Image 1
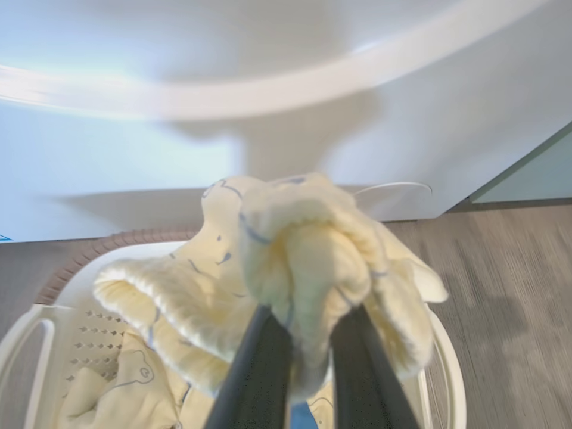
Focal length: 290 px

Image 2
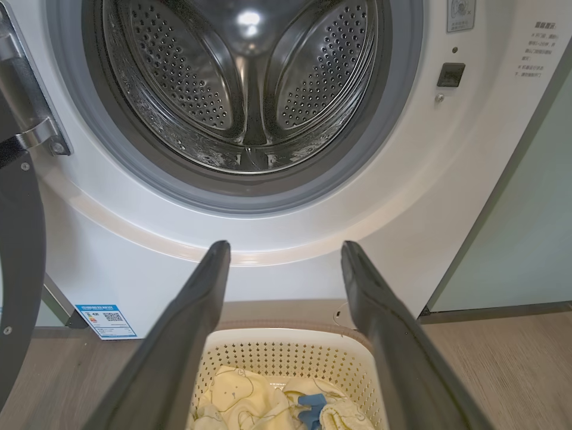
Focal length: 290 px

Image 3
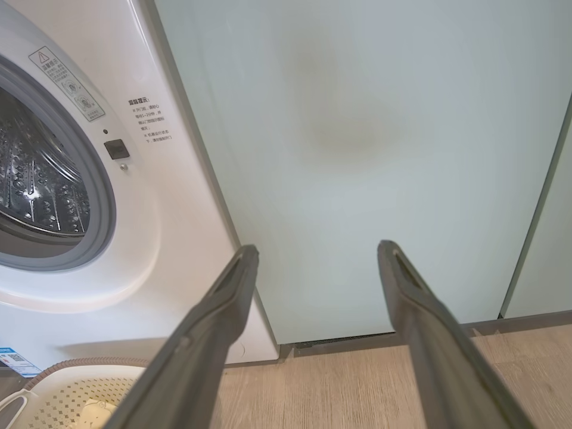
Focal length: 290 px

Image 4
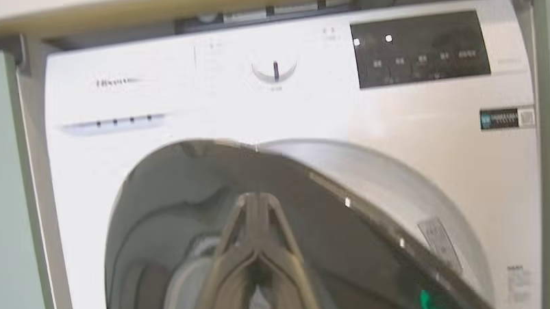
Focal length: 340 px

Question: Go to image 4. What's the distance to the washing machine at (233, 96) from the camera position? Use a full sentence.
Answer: Along the camera's viewing axis, the washing machine at (233, 96) is 38.6 centimeters out.

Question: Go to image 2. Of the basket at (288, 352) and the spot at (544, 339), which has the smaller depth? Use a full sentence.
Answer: From the camera's viewpoint, the closer of the basket at (288, 352) and the spot at (544, 339) is the basket at (288, 352).

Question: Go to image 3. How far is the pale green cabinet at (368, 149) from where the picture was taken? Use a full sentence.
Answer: The estimated depth of the pale green cabinet at (368, 149) from the camera is 33.0 centimeters.

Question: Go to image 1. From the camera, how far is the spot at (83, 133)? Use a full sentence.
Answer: Measured from the camera, the spot at (83, 133) is 18.4 centimeters away.

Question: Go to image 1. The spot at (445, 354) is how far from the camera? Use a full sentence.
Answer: In camera coordinates, the spot at (445, 354) has a depth of 19.3 centimeters.

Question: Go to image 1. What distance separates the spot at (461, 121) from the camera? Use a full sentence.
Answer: The depth at the spot at (461, 121) is 19.1 centimeters.

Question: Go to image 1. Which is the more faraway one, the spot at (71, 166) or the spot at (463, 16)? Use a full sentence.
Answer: Given the spot at (71, 166) and the spot at (463, 16), the farther one from the lens is the spot at (71, 166).

